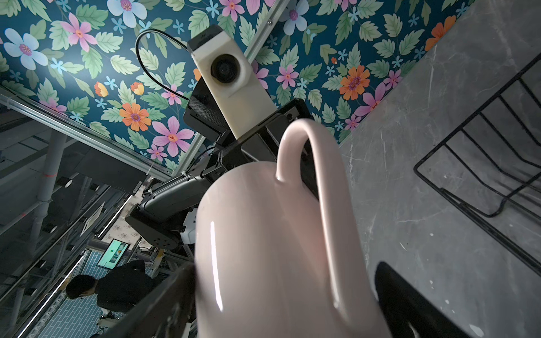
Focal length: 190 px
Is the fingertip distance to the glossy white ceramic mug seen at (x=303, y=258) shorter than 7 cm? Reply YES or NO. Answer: YES.
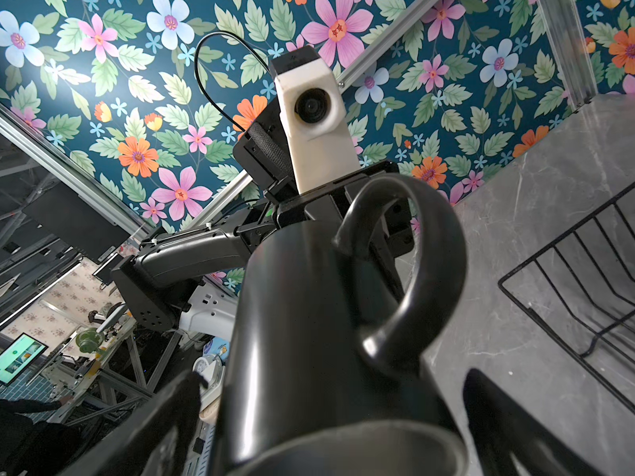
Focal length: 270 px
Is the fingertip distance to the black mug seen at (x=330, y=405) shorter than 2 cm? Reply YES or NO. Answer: NO.
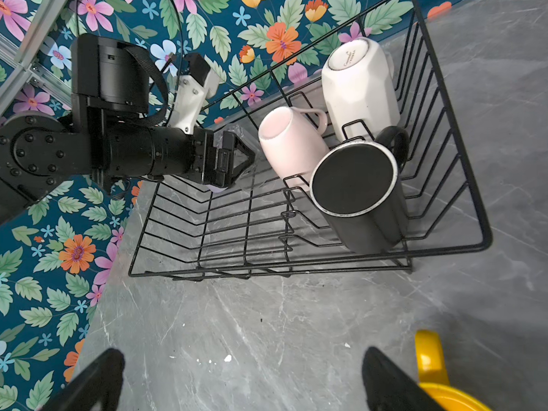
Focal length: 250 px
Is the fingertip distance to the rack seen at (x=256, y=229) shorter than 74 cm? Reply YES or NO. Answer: YES.
